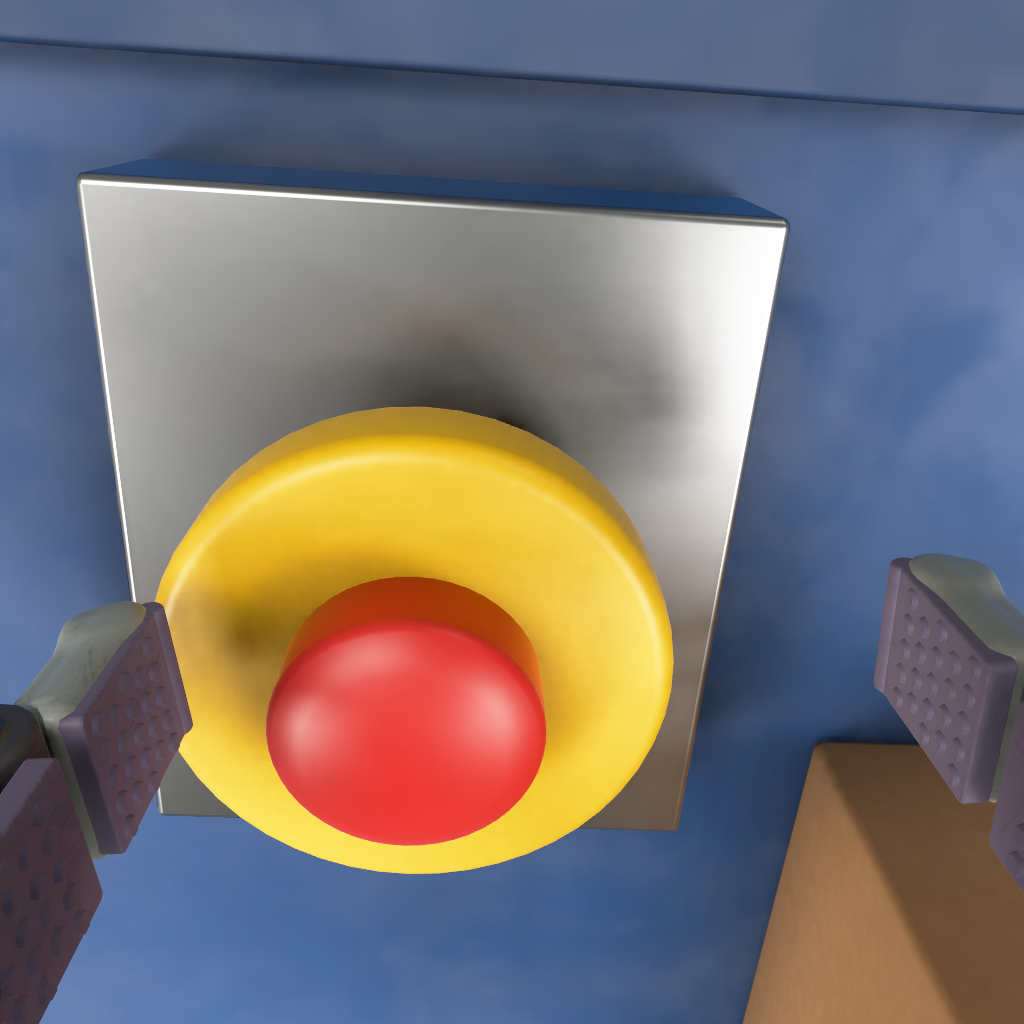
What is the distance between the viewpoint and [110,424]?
0.180m

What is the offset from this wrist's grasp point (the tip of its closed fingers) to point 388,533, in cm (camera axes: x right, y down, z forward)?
(-2.2, -1.6, 0.3)

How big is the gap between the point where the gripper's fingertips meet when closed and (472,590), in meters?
0.014

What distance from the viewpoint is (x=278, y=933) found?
29.1 centimetres

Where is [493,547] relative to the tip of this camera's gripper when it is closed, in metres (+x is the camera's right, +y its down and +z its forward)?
(-0.006, -0.014, 0.004)

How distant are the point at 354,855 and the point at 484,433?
8.5 centimetres

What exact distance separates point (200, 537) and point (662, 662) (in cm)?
7.8

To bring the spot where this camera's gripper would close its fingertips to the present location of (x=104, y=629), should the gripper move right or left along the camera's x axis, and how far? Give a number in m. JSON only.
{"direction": "left", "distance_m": 0.058}

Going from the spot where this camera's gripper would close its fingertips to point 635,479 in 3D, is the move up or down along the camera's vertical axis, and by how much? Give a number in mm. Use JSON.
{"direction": "up", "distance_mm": 26}

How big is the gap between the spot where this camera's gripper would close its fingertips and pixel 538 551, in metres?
0.014

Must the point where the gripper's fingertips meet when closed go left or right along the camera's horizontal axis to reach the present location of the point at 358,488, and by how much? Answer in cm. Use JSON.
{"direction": "left", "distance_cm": 2.6}

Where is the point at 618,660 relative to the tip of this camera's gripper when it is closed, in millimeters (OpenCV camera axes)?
(15, 5, 14)

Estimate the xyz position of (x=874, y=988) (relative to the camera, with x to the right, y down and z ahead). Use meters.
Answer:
(0.086, 0.114, 0.216)

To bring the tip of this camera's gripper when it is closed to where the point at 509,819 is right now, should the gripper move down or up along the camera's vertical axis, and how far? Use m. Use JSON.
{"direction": "down", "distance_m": 0.037}

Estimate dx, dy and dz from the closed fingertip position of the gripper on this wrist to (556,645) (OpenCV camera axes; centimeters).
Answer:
(0.5, 0.3, 1.2)

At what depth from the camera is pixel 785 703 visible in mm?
256

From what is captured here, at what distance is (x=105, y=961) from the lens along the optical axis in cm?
29.4

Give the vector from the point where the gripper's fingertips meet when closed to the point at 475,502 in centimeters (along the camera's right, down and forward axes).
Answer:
(-0.8, -2.1, 0.1)

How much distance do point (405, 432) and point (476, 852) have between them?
0.083 meters

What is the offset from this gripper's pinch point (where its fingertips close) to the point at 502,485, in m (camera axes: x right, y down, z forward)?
(-0.004, -0.023, 0.000)
